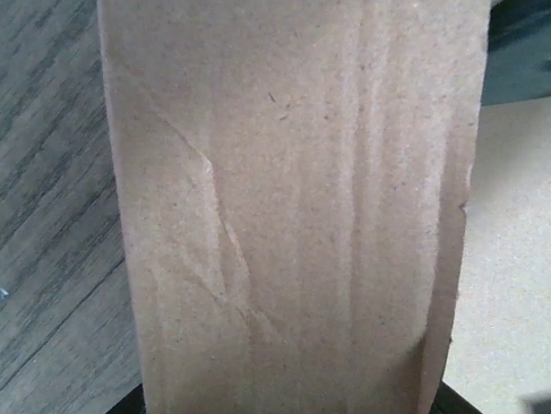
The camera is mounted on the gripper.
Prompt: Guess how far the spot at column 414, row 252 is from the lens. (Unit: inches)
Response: 2.5 inches

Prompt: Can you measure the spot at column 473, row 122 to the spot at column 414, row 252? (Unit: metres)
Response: 0.020 metres

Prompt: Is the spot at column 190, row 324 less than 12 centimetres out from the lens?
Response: yep

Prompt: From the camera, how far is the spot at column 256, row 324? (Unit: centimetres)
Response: 6.6 centimetres

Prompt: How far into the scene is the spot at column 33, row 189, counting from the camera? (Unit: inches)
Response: 5.7 inches

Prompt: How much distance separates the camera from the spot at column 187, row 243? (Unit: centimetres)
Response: 6.3 centimetres

